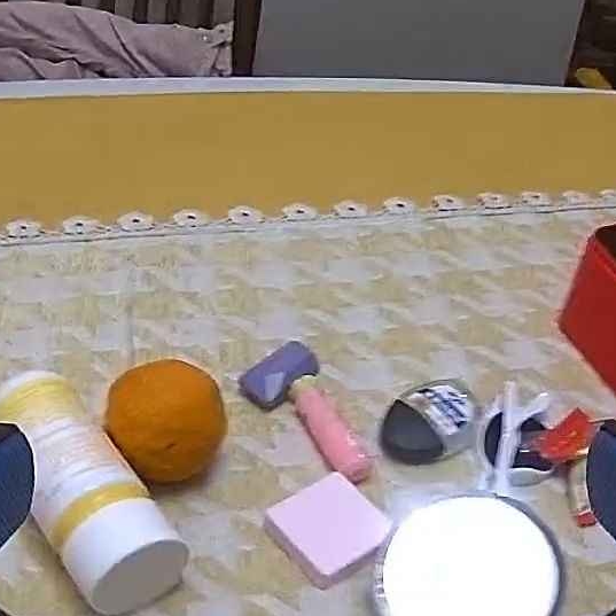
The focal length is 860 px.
To put a marker next to the pink tube on the side nearest the orange at pixel (163, 416), should it go on the left or right of the pink tube in the photo? Answer: Left.
If this photo were flipped left to right, would the pink tube appear to the right or left of the orange at pixel (163, 416)? Answer: Left.
